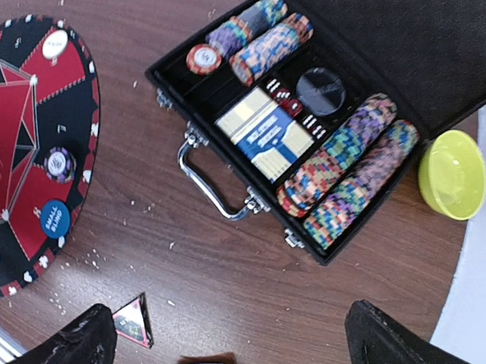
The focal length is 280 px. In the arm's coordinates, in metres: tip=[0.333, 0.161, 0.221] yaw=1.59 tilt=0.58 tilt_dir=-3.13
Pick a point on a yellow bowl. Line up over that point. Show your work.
Yellow bowl: at (451, 163)
Spot straight below the gripper: (229, 256)
Error right in the picture ~ 0.311 m
Error up in the picture ~ 0.098 m
Picture right, in the arm's axes = (cos(yaw), sin(yaw)) = (cos(1.59), sin(1.59)) = (-0.019, 1.000)
Picture up, in the arm's axes = (-sin(yaw), cos(yaw)) = (-1.000, -0.019)
Move = error right * picture right + error up * picture up = 0.311 * (-0.019, 1.000) + 0.098 * (-1.000, -0.019) = (-0.104, 0.309) m
New position = tip + move = (0.333, 0.161) + (-0.104, 0.309) = (0.229, 0.470) m
Length of the move = sqrt((-0.104)**2 + 0.309**2) = 0.326 m
Lined up to begin with (within 0.02 m)? 0.326 >= 0.02, so no
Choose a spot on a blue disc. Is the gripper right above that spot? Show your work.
Blue disc: at (55, 217)
Spot straight below the gripper: (229, 256)
Error right in the picture ~ -0.216 m
Error up in the picture ~ 0.041 m
Picture right, in the arm's axes = (cos(yaw), sin(yaw)) = (cos(1.59), sin(1.59)) = (-0.019, 1.000)
Picture up, in the arm's axes = (-sin(yaw), cos(yaw)) = (-1.000, -0.019)
Move = error right * picture right + error up * picture up = -0.216 * (-0.019, 1.000) + 0.041 * (-1.000, -0.019) = (-0.037, -0.217) m
New position = tip + move = (0.333, 0.161) + (-0.037, -0.217) = (0.296, -0.056) m
Length of the move = sqrt((-0.037)**2 + (-0.217)**2) = 0.220 m
Lined up (within 0.02 m)? 0.220 >= 0.02, so no
